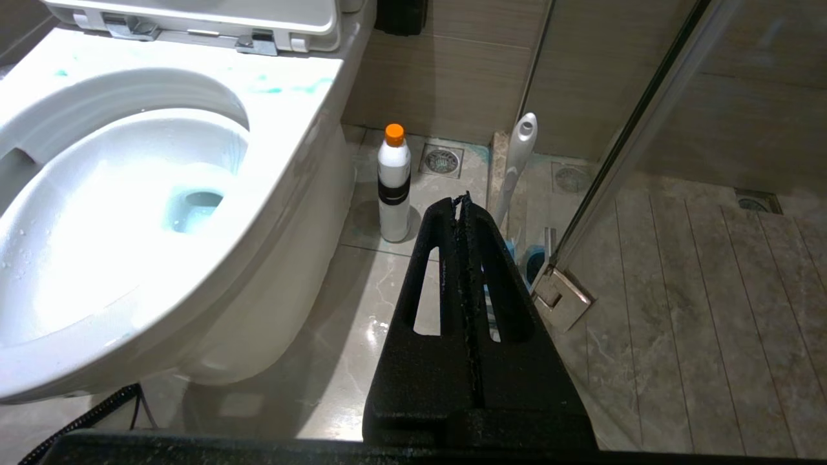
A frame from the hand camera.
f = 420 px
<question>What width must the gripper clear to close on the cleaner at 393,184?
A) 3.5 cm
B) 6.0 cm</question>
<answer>B)</answer>
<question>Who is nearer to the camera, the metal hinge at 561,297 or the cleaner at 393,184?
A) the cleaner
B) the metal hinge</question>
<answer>B)</answer>
